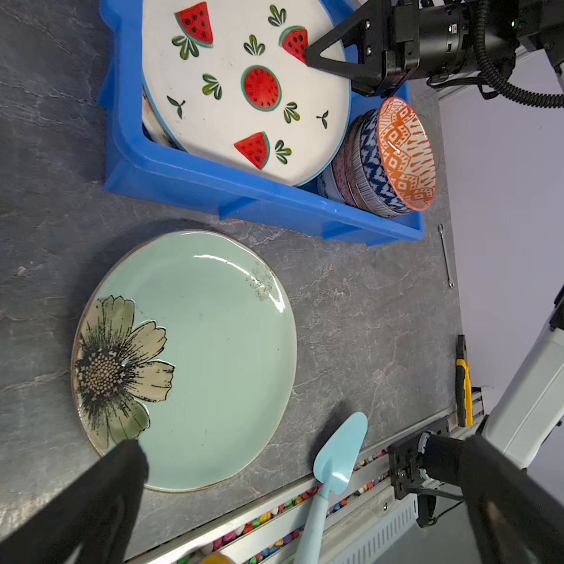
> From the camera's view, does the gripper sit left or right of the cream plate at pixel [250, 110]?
right
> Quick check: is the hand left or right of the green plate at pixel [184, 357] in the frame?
right
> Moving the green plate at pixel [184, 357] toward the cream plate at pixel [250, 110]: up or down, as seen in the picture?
up
